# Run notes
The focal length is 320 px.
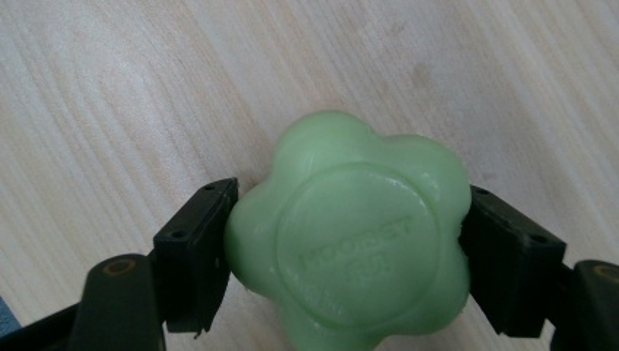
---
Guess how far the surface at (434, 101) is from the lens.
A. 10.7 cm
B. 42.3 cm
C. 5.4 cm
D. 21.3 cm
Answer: A.
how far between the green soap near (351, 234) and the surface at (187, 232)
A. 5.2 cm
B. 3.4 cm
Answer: B.
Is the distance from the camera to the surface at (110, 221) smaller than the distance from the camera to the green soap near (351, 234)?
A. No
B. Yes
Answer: A.
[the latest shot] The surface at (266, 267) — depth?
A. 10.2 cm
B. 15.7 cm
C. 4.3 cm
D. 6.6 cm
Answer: D.
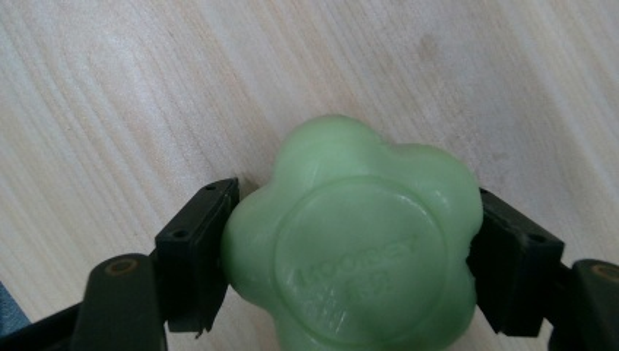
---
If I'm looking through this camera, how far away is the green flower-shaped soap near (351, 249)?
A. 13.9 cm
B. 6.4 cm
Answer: B.
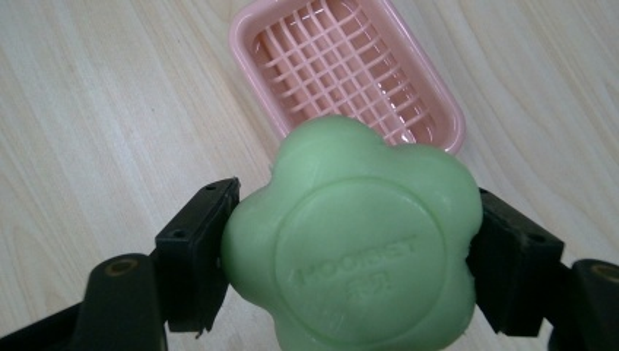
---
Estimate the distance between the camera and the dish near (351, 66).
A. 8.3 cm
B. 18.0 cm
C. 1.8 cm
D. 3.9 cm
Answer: B.
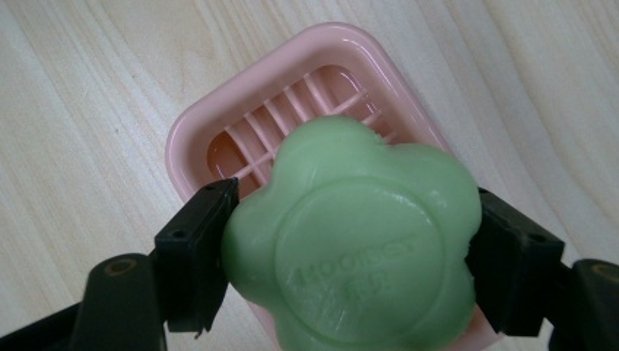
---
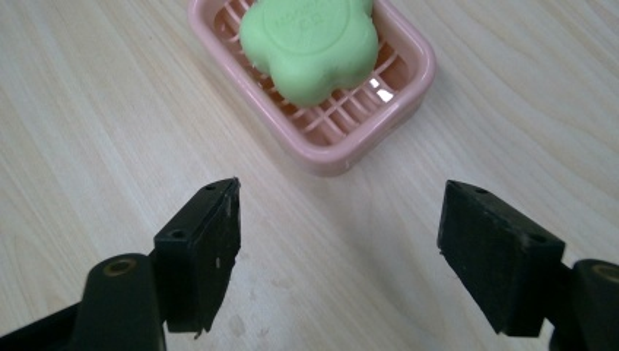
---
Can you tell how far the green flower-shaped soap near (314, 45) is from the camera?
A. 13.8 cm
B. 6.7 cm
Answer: A.
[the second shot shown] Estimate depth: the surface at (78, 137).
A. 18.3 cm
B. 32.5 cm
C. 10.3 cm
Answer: C.
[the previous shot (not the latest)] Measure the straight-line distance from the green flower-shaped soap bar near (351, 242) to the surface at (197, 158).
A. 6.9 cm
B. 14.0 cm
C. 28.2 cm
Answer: A.
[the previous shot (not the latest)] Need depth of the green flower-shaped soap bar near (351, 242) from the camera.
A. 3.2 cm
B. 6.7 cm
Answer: B.
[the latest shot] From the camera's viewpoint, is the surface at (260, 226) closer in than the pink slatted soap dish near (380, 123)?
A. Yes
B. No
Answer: B.
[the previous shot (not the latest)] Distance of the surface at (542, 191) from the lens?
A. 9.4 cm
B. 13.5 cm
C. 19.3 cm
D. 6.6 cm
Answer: B.
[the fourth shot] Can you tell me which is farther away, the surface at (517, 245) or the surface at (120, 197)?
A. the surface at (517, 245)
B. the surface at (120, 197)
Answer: B.
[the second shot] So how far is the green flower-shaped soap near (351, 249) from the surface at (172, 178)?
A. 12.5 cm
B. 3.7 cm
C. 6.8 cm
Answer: C.
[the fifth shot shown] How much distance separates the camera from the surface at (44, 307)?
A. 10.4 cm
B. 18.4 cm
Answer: B.
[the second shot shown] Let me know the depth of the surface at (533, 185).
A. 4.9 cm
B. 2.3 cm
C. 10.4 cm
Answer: C.
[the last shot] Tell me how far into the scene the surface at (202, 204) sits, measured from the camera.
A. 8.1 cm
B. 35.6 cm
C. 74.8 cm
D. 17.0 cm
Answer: A.
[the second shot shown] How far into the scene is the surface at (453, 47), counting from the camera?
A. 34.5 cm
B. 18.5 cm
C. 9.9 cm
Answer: C.
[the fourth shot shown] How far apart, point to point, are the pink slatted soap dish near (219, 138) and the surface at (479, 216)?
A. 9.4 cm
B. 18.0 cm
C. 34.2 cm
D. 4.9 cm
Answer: A.
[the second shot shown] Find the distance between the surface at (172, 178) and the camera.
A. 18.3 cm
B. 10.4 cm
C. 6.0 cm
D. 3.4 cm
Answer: B.
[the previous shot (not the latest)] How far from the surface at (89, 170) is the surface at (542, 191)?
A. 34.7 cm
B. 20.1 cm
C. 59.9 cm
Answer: B.
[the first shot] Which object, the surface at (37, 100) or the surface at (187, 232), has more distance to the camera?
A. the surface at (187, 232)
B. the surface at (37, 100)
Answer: B.
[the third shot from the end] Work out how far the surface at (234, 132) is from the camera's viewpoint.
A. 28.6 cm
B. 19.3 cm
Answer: B.
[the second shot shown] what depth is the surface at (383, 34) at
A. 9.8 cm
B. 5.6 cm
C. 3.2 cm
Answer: A.
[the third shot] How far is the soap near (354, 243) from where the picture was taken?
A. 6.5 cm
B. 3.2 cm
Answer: A.
